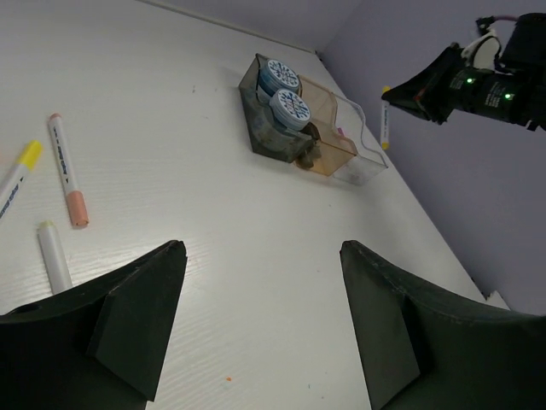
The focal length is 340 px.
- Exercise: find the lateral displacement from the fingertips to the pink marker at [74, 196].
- left by 6.7 inches
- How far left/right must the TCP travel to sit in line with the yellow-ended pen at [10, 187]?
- left by 8.2 inches
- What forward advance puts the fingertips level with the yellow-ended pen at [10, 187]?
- 4.0 inches
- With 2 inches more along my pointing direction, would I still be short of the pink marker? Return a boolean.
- true
